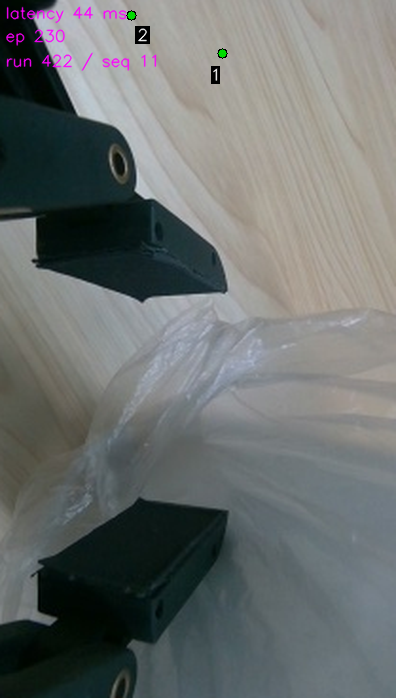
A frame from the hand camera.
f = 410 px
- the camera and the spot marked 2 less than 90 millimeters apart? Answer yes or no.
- no
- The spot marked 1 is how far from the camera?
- approx. 185 millimeters
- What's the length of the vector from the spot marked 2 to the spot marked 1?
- approx. 43 millimeters
